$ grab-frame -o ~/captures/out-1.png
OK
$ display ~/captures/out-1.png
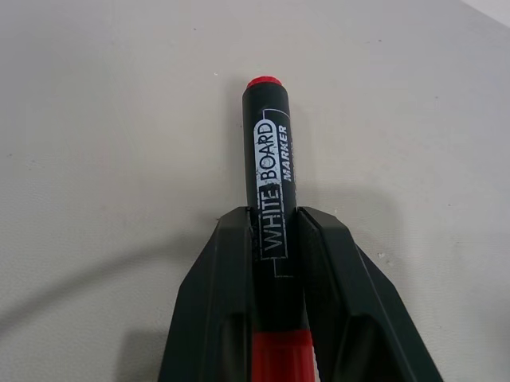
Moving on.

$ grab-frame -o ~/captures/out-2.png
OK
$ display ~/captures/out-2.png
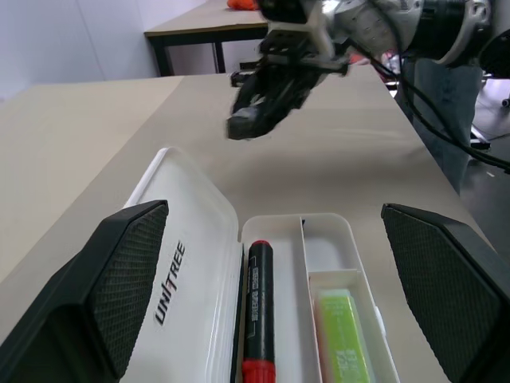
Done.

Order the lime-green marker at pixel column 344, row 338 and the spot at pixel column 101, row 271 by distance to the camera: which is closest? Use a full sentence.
Between the lime-green marker at pixel column 344, row 338 and the spot at pixel column 101, row 271, the one that comes first in depth is the spot at pixel column 101, row 271.
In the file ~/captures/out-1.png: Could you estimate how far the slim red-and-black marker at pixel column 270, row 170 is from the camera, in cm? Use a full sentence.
The slim red-and-black marker at pixel column 270, row 170 sits 10.0 centimetres from the camera.
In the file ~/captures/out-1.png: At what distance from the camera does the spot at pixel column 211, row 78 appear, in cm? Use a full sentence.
The range from the camera to the spot at pixel column 211, row 78 is 13.0 centimetres.
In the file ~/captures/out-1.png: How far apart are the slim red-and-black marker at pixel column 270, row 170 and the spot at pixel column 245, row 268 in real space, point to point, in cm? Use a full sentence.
The actual distance between the slim red-and-black marker at pixel column 270, row 170 and the spot at pixel column 245, row 268 is close to 4.1 centimetres.
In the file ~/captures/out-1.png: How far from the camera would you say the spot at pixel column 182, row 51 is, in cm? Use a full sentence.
The depth of the spot at pixel column 182, row 51 is 13.4 centimetres.
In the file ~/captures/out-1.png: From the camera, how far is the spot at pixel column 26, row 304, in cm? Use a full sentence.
The scene depth at the spot at pixel column 26, row 304 is 9.2 centimetres.
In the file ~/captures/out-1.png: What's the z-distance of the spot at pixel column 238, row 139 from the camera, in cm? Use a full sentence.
The distance from the camera to the spot at pixel column 238, row 139 comes out to 12.1 centimetres.
